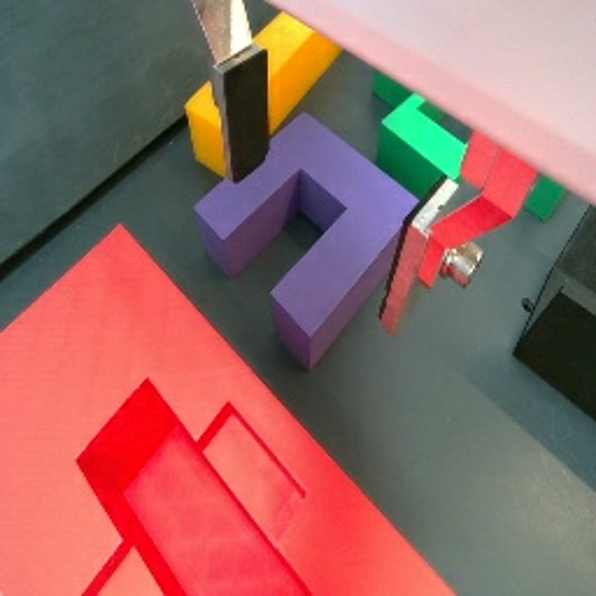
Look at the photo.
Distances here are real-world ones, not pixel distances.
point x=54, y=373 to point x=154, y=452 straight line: 2.2 inches
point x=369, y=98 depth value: 12.4 inches
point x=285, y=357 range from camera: 8.4 inches
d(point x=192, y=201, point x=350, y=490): 7.8 inches
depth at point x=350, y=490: 5.1 inches
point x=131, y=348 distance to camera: 6.1 inches
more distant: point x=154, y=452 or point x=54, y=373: Point x=154, y=452
